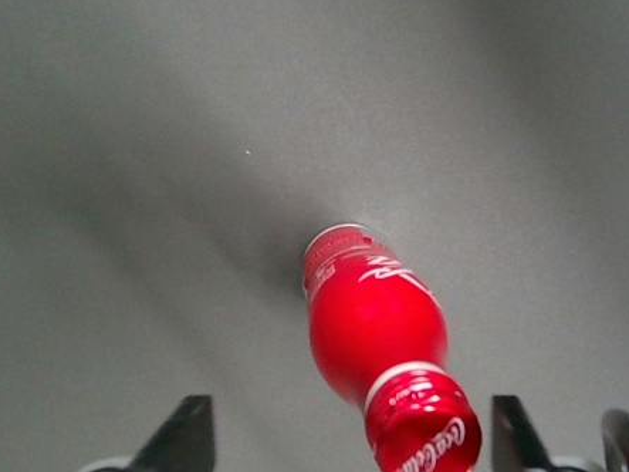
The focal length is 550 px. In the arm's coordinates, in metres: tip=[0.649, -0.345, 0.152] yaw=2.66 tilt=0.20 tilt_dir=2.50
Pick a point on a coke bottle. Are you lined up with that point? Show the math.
Coke bottle: pixel (381, 357)
Going straight down, the gripper lands at: (344, 407)
Offset right in the image ~ 0.010 m
Offset up in the image ~ 0.015 m
Image right, in the arm's axes = (cos(yaw), sin(yaw)) = (cos(2.66), sin(2.66)) = (-0.886, 0.463)
Image up, in the arm's axes = (-sin(yaw), cos(yaw)) = (-0.463, -0.886)
Move = offset right * image right + offset up * image up = 0.010 * (-0.886, 0.463) + 0.015 * (-0.463, -0.886) = (-0.016, -0.009) m
Goal = tip + move = (0.649, -0.345) + (-0.016, -0.009) = (0.633, -0.354) m
Distance to move = sqrt((-0.016)**2 + (-0.009)**2) = 0.018 m
Lined up (within 0.02 m)? 0.018 < 0.02, so yes
